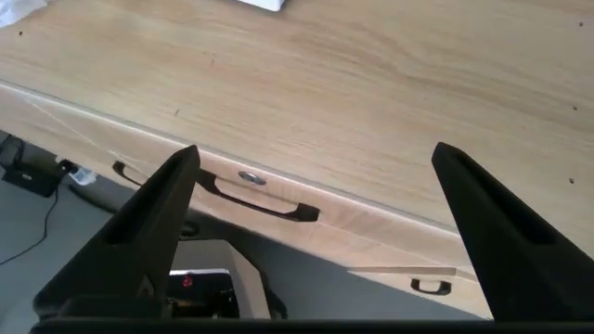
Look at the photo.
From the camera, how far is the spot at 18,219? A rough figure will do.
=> 104 centimetres
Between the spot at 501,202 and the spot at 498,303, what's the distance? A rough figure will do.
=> 3 centimetres
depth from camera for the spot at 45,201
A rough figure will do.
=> 106 centimetres
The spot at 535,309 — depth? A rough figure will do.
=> 7 centimetres
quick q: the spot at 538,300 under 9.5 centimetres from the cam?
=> yes
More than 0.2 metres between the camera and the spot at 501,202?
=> no
